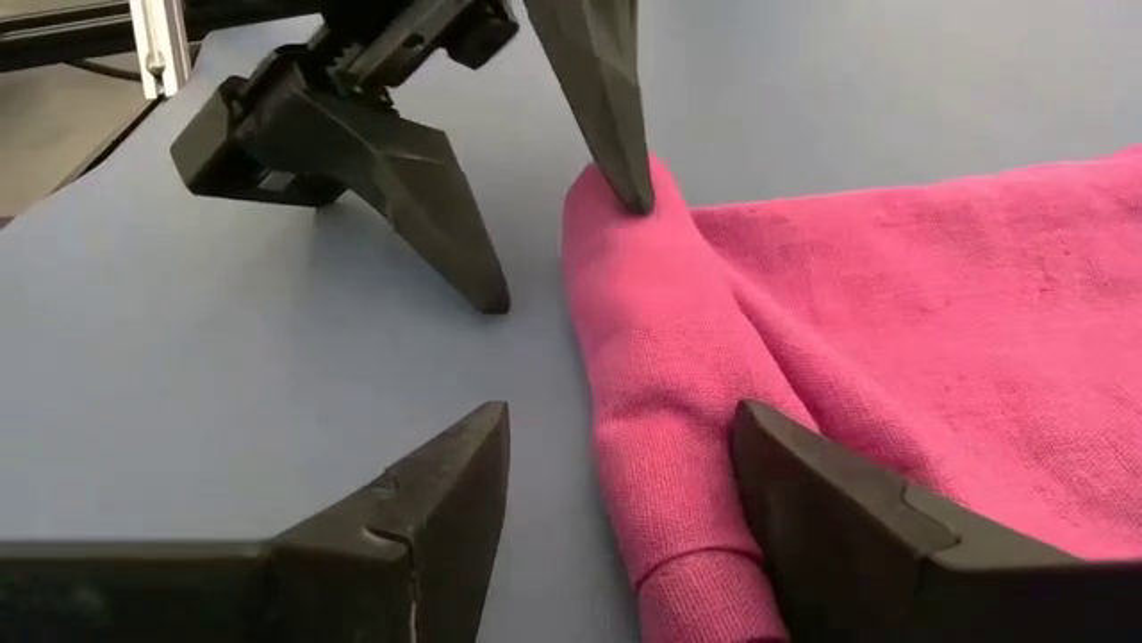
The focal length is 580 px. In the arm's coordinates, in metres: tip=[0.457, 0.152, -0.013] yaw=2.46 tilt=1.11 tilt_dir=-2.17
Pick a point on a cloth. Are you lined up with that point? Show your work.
Cloth: at (918, 313)
Going straight down, the gripper lands at: (630, 433)
Offset right in the image ≈ 0.078 m
Offset up in the image ≈ 0.047 m
Image right, in the arm's axes = (cos(yaw), sin(yaw)) = (cos(2.46), sin(2.46)) = (-0.777, 0.630)
Image up, in the arm's axes = (-sin(yaw), cos(yaw)) = (-0.630, -0.777)
Move = offset right × image right + offset up × image up = 0.078 × (-0.777, 0.630) + 0.047 × (-0.630, -0.777) = (-0.090, 0.013) m
New position = tip + move = (0.457, 0.152) + (-0.090, 0.013) = (0.367, 0.165) m
Length of the move = √((-0.090)² + 0.013²) = 0.091 m
Lined up (within 0.02 m)? 0.091 ≥ 0.02, so no
